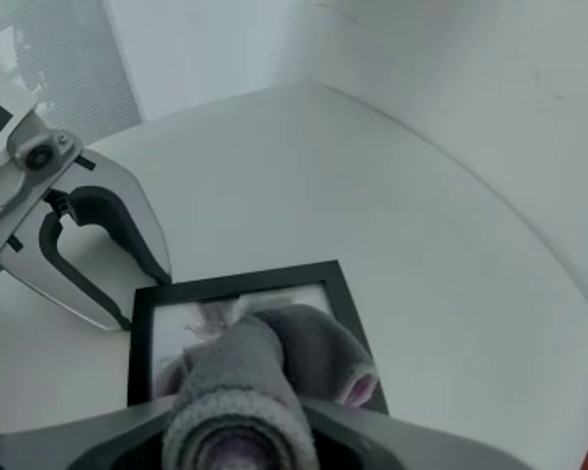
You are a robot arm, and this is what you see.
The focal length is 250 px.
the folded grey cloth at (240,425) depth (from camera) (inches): 2.0
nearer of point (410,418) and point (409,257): point (410,418)
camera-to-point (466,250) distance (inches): 8.9
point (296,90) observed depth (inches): 18.0
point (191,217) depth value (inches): 8.7
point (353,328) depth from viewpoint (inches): 6.2
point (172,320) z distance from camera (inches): 5.9
